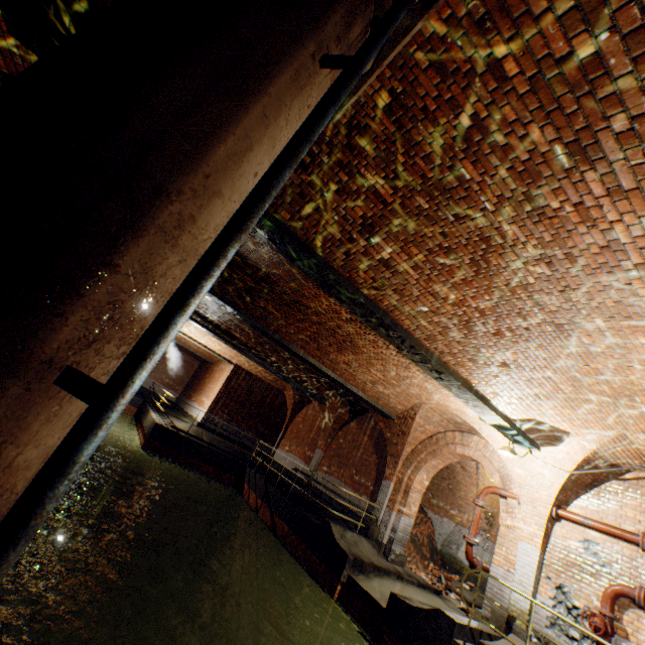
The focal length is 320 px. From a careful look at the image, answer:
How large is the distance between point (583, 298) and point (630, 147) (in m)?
2.09

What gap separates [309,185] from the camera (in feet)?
13.9

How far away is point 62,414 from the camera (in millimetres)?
1238

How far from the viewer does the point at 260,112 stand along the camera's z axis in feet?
5.41

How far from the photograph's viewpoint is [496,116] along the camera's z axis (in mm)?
2729

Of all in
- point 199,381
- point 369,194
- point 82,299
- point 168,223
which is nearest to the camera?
point 82,299

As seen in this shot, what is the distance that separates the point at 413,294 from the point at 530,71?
3.21 meters

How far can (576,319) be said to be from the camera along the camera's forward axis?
4348 mm

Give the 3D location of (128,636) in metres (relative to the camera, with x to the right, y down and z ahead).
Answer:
(-5.95, 9.63, 9.89)

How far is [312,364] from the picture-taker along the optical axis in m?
10.7

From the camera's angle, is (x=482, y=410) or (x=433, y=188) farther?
(x=482, y=410)

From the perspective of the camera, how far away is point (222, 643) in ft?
34.3

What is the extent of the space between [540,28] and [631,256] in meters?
2.32

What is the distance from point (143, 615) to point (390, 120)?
51.9 feet

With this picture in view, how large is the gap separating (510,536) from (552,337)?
6.55 metres

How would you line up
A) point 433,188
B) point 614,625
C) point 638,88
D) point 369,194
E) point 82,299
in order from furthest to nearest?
point 614,625, point 369,194, point 433,188, point 638,88, point 82,299

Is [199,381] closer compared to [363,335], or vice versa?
[363,335]

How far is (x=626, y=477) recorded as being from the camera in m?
7.46

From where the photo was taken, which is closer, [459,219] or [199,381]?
[459,219]

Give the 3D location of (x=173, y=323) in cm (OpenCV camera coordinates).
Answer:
(-54, 0, 118)

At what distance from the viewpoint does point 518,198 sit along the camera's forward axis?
10.7 feet

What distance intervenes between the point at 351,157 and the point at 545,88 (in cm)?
189

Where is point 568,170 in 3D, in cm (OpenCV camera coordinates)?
(214, -132, 280)
